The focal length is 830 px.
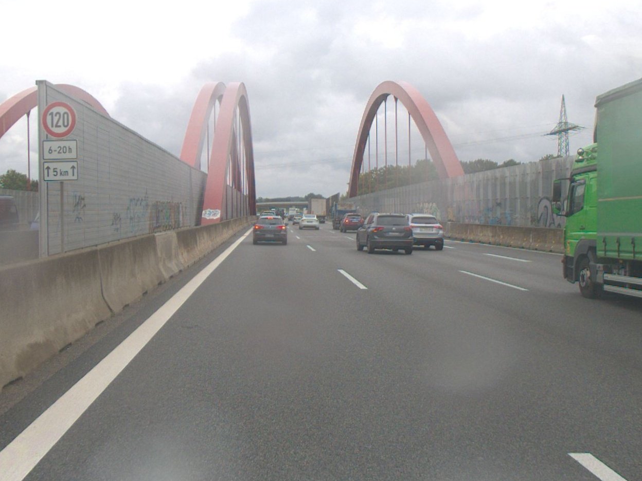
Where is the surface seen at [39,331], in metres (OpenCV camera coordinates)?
(-2.93, 0.90, 8.57)

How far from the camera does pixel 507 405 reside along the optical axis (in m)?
6.96

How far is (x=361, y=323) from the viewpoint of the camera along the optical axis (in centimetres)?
1174

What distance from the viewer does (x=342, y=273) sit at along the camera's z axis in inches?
870

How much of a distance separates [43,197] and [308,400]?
1453 centimetres

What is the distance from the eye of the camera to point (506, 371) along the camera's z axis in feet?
27.5

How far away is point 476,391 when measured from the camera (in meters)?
7.42

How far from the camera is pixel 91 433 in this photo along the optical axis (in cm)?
583

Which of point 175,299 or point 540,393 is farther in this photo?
point 175,299

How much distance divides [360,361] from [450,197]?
56684mm

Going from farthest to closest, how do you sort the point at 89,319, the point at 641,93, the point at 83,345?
the point at 641,93 > the point at 89,319 > the point at 83,345

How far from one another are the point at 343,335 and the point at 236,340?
1.41m

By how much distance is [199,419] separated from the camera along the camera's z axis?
20.4 ft

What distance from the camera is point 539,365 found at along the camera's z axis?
29.1ft

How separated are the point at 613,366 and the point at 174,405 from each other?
482cm

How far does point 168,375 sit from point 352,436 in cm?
267

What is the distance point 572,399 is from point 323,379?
7.31 feet

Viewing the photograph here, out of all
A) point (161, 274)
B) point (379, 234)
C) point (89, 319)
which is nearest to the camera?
point (89, 319)

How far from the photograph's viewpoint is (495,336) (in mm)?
10855

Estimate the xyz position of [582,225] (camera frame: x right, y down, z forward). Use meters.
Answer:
(5.22, -0.28, 16.85)

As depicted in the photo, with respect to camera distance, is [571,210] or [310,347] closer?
[310,347]

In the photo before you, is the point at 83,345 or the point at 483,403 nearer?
the point at 483,403

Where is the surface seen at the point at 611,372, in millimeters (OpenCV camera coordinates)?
(2866, 1239, 8365)
